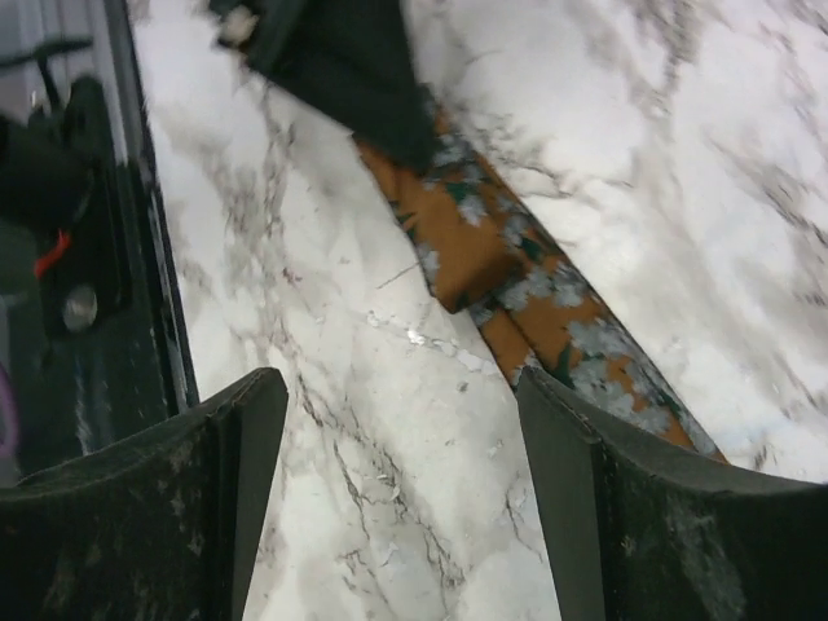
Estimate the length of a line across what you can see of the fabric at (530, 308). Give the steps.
Real size ≈ 4.9 cm
Opposite edges: (488, 344), (576, 270)
Apparent size = √((576 − 488)² + (344 − 270)²) = 115 px
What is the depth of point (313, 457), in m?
0.252
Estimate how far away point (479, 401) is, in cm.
22.7
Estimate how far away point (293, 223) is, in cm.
28.7
